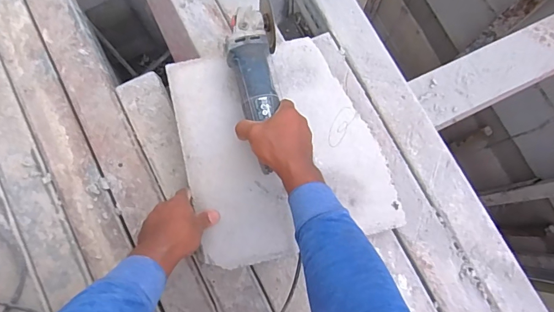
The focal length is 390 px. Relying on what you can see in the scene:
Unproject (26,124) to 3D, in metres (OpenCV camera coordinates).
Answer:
(-0.439, -0.055, 0.688)

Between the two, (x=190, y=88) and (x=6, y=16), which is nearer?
(x=190, y=88)

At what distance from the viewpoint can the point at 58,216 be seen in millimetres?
663

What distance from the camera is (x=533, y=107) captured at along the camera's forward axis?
5.994 feet

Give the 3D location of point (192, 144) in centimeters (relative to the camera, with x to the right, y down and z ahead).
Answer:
(-13.6, -1.8, 63.2)

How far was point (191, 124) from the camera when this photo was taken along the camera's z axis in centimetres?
63.8

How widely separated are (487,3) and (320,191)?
5.829ft

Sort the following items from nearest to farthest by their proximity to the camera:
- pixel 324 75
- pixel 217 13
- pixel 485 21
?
1. pixel 324 75
2. pixel 217 13
3. pixel 485 21

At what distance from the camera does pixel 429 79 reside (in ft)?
2.528

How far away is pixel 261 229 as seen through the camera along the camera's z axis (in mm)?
619

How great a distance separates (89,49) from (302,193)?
506 mm

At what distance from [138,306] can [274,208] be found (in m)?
0.274

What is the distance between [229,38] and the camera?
60.0 centimetres

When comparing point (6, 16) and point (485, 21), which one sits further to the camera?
point (485, 21)

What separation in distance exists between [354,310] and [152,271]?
0.716ft

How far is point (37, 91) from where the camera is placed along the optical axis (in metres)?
0.704

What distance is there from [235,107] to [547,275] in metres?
1.454

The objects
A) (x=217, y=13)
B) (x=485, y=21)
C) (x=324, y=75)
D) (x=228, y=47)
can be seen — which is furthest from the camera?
(x=485, y=21)

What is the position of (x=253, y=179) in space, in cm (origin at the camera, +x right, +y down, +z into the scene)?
(-3.8, 3.8, 62.7)

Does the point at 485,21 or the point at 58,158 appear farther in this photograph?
the point at 485,21

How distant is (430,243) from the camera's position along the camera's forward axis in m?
0.664

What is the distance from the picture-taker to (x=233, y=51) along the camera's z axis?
600 millimetres

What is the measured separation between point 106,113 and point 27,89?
14.9 centimetres
